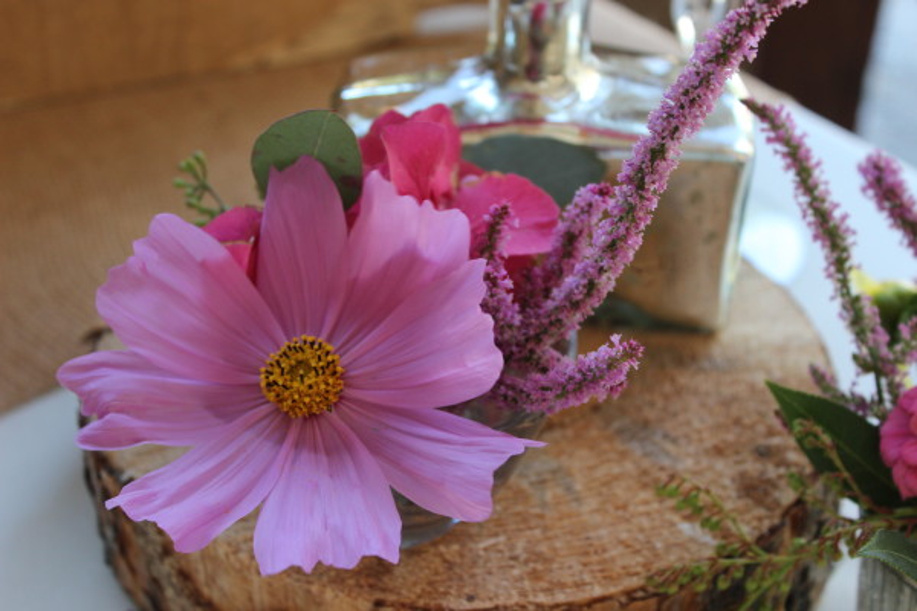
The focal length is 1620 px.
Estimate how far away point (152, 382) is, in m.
0.289
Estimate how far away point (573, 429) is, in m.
0.363
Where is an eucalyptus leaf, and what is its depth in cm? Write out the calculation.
Location: (540, 162)
Opposite edges: (465, 147), (604, 176)
Size in pixels = sqrt((604 - 465)^2 + (176 - 147)^2) = 142 px
Actual size: about 3.1 cm
Depth = focal length * actual size / size in pixels = 1620 * 3.1 / 142 = 35.4 cm
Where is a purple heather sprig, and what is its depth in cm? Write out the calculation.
Location: (833, 249)
Opposite edges: (772, 106), (894, 399)
Size in pixels = sqrt((894 - 772)^2 + (399 - 106)^2) = 317 px
Actual size: about 6.2 cm
Depth = focal length * actual size / size in pixels = 1620 * 6.2 / 317 = 31.7 cm
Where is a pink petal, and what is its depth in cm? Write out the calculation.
Location: (149, 388)
Opposite edges: (58, 375), (262, 400)
Size in pixels = sqrt((262 - 58)^2 + (400 - 375)^2) = 206 px
Actual size: about 3.7 cm
Depth = focal length * actual size / size in pixels = 1620 * 3.7 / 206 = 29.1 cm
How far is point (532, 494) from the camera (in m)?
0.342
